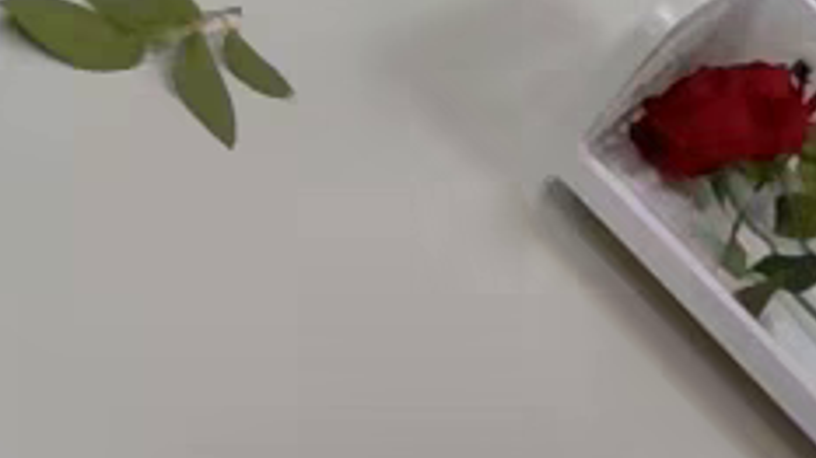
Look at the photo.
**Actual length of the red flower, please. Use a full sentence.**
The actual length of the red flower is close to 121 mm.

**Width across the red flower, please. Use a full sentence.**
The red flower is roughly 67 mm across.

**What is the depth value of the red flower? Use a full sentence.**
The red flower has a depth from the camera of 857 mm.

